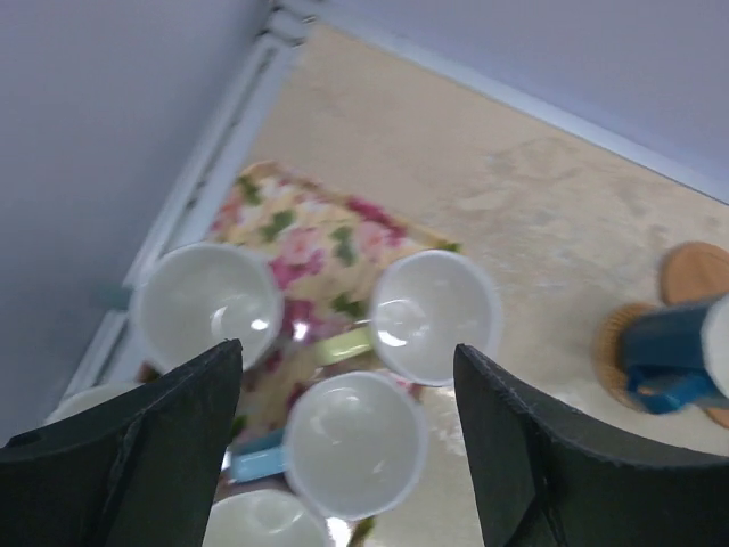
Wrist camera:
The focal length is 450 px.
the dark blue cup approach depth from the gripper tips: 0.089 m
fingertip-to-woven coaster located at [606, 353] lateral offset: 0.223 m to the right
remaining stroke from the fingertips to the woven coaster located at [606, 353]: 0.133 m
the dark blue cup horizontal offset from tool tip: 0.226 m to the right
